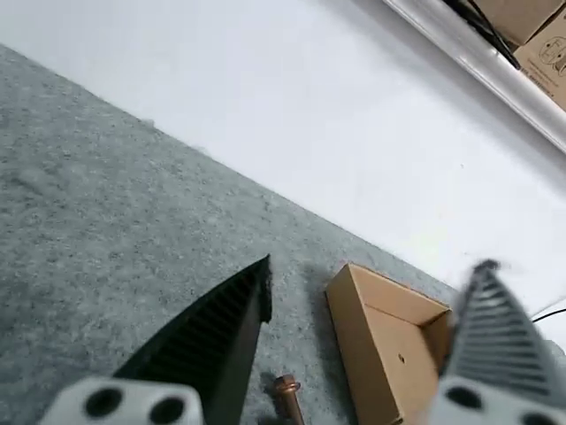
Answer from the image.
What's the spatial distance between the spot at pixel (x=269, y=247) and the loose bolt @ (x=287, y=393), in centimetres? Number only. 16.3
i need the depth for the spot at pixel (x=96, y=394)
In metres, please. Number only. 0.075
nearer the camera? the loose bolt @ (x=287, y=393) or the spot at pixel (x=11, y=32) loose bolt @ (x=287, y=393)
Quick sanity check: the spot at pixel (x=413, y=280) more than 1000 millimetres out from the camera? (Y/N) N.
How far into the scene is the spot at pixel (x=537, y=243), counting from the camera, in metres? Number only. 0.565
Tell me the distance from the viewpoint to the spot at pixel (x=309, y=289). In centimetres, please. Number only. 39.4
